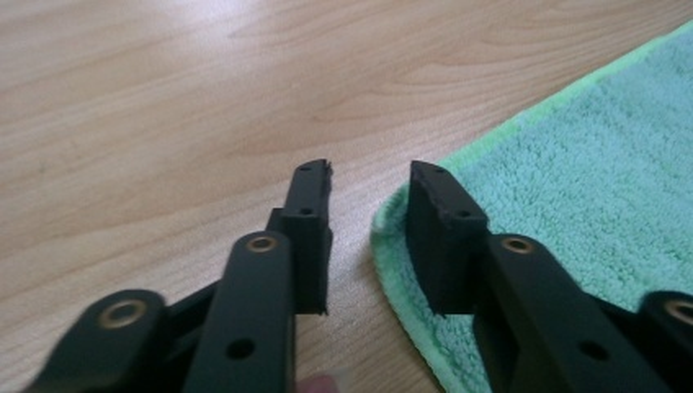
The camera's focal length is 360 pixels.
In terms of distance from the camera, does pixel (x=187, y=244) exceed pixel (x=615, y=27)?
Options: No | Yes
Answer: No
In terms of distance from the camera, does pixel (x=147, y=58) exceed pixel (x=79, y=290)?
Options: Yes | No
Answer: Yes
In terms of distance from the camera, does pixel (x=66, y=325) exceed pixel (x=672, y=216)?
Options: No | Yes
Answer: No
